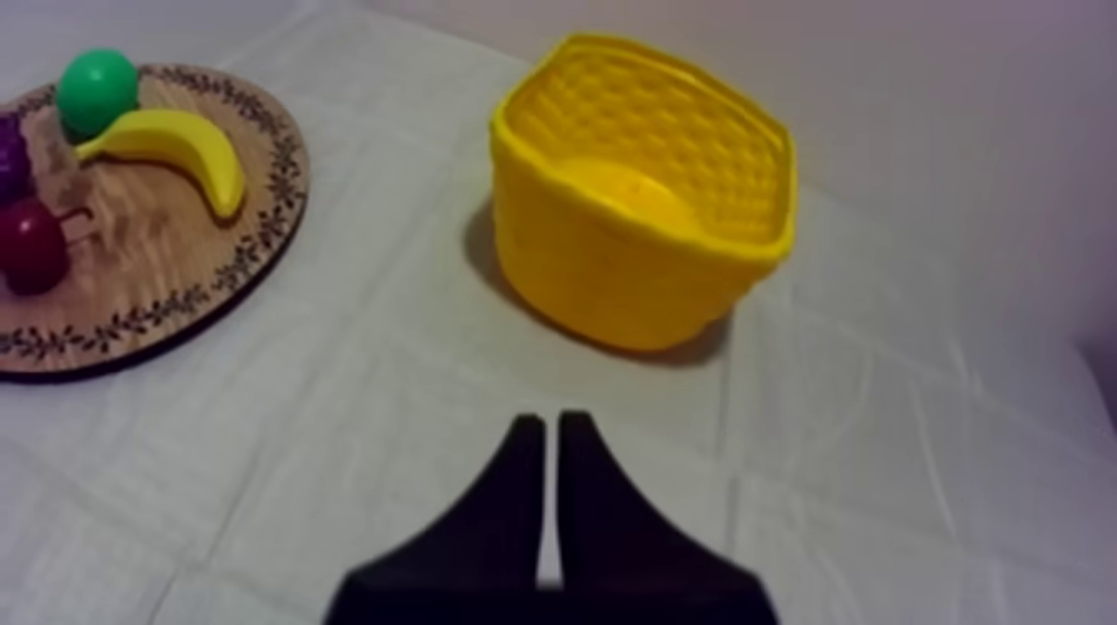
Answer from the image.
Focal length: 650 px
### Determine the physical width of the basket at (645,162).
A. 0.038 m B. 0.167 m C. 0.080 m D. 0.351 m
B

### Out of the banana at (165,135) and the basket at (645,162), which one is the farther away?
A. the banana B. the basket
B

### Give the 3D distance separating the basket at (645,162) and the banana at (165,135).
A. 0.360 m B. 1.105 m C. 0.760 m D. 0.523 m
A

